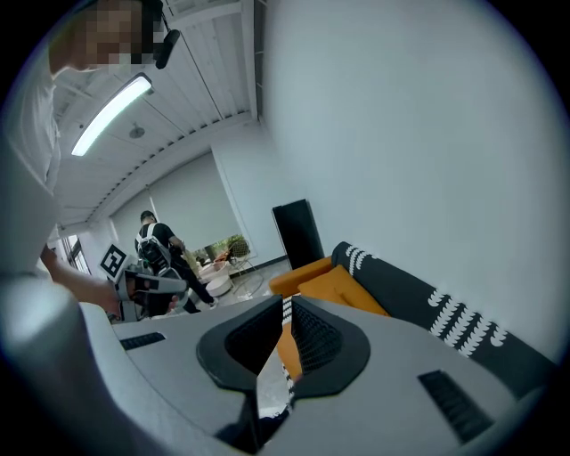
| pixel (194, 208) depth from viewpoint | 83.8 in |
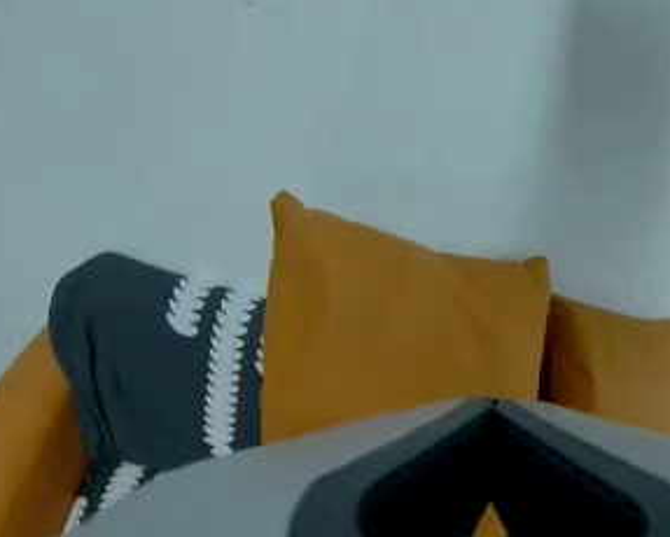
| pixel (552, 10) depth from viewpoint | 11.8 in |
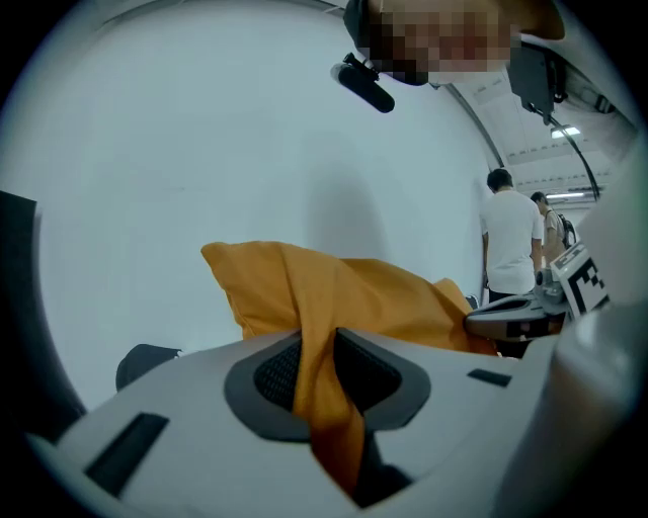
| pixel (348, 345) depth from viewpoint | 3.6 in |
